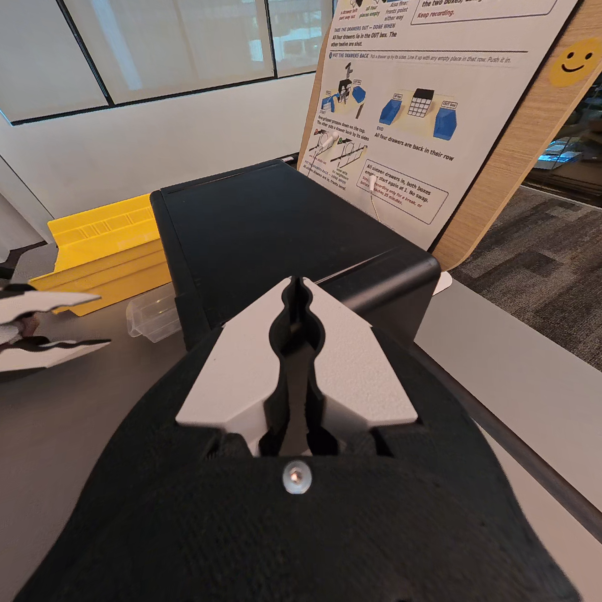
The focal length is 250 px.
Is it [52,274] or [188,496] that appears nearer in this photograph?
[188,496]

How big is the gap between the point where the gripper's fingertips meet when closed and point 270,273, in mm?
24

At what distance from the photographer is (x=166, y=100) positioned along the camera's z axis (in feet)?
7.316

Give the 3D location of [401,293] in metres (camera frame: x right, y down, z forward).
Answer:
(0.064, -0.005, 0.161)

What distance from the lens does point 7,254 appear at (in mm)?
2076

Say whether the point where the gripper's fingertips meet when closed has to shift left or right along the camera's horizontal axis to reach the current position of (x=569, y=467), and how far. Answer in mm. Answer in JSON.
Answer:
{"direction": "right", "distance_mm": 272}

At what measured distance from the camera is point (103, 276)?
1.415 ft

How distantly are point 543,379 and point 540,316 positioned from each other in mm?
1247

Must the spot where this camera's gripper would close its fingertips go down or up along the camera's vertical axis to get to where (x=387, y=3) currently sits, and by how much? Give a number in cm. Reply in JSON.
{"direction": "up", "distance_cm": 30.7}

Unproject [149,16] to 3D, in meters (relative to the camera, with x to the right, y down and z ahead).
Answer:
(-1.168, -2.195, 1.951)

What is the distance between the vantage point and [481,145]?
0.221 meters

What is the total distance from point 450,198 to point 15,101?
308.8 cm

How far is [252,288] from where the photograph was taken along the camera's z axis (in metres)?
0.158

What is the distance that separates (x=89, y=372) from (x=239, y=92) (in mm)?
2991

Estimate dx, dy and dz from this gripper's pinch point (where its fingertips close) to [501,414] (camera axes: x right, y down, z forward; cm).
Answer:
(23.4, 14.5, 14.0)

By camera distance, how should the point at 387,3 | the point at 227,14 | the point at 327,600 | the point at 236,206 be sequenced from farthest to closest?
the point at 227,14, the point at 387,3, the point at 236,206, the point at 327,600

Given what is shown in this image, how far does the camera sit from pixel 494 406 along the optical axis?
0.299 m

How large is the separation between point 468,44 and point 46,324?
27.51 inches

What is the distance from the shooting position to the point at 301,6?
2353 millimetres

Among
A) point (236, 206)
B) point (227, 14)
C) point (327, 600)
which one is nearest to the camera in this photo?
point (327, 600)

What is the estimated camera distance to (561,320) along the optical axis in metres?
1.195

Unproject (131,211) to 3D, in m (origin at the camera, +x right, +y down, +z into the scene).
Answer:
(-0.380, -0.201, 0.567)

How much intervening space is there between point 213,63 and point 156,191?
2.926 metres

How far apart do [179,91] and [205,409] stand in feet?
10.231

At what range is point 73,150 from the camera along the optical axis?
2.113 m

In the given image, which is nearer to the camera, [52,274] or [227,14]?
[52,274]

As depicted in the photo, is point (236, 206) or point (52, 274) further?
point (52, 274)
